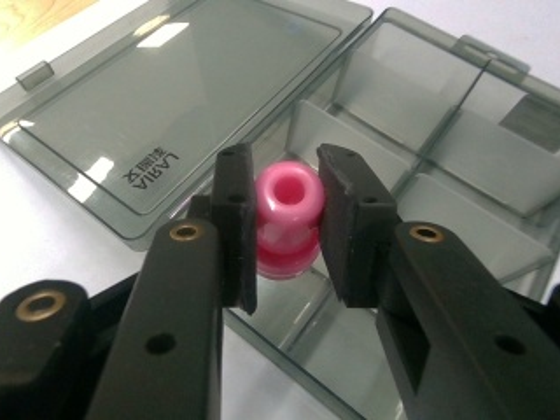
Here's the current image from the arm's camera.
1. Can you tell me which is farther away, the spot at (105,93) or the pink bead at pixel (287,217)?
The spot at (105,93)
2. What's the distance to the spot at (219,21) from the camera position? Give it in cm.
~26.6 centimeters
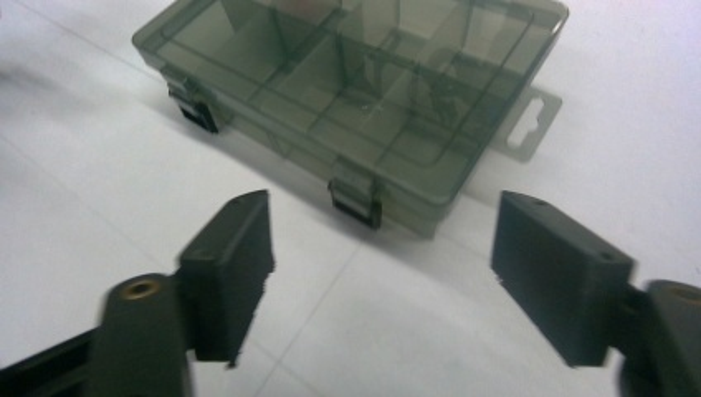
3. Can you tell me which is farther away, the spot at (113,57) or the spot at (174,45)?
The spot at (113,57)
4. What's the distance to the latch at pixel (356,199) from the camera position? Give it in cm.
~16.3 centimeters
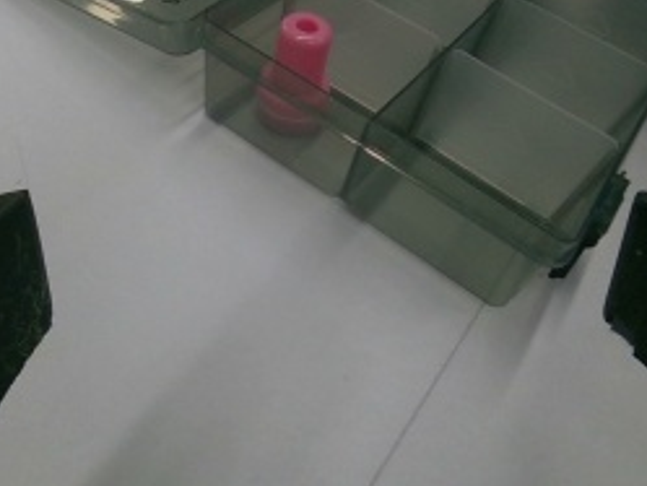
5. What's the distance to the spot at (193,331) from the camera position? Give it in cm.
~16.0 centimeters
